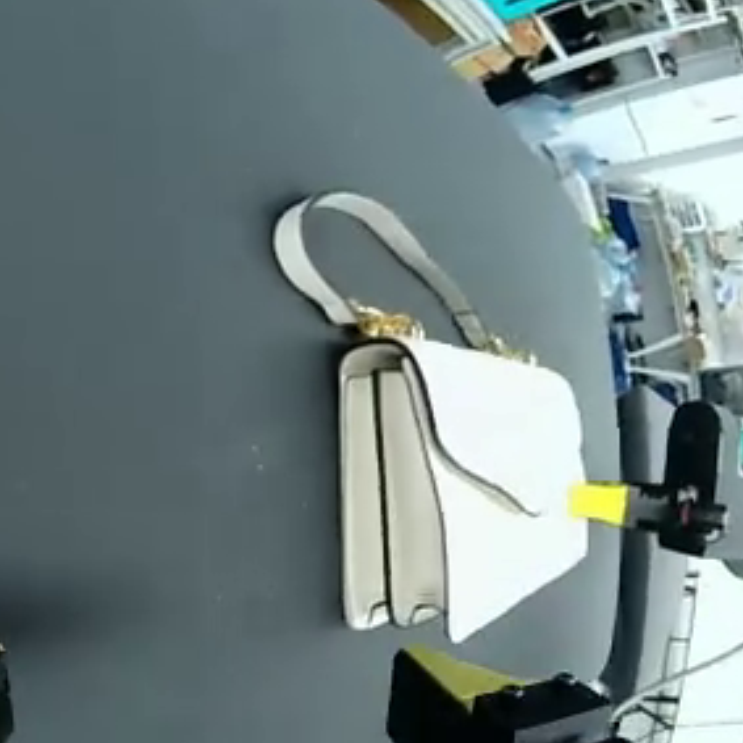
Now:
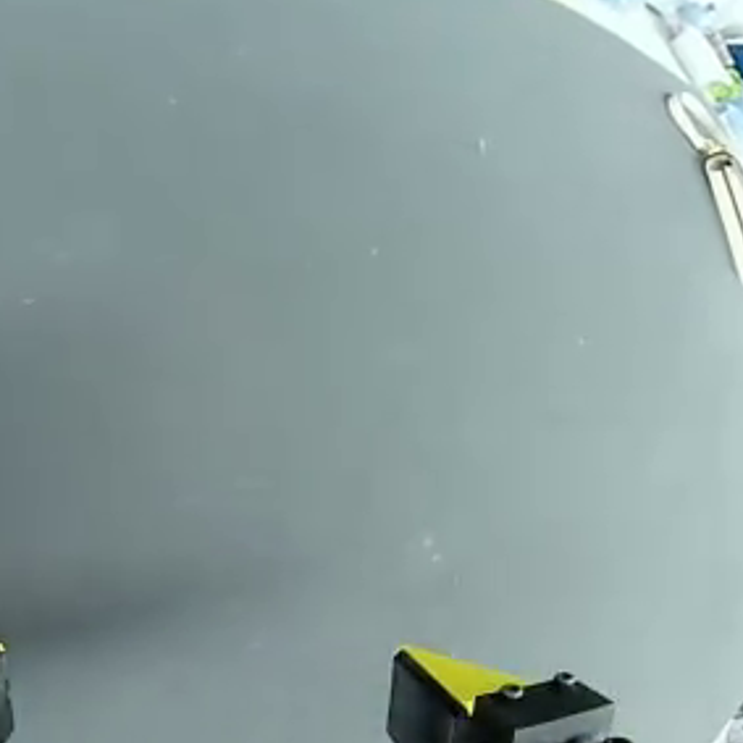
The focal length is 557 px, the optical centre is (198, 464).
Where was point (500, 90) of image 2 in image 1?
[392, 111]
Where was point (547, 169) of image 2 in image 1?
[417, 183]
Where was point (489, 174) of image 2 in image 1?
[364, 163]
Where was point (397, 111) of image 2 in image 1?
[297, 86]
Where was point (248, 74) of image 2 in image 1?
[180, 10]
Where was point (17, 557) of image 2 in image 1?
out of view
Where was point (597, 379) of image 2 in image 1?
hidden
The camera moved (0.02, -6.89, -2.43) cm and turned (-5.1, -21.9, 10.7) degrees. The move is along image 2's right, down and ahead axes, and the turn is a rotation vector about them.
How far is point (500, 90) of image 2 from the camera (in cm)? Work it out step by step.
Same point in image 1: (392, 111)
Lens distortion: too large to triangulate
Estimated depth ≈ 25.2 cm
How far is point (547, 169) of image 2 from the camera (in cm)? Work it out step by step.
Same point in image 1: (417, 183)
Lens distortion: too large to triangulate
Estimated depth ≈ 25.5 cm
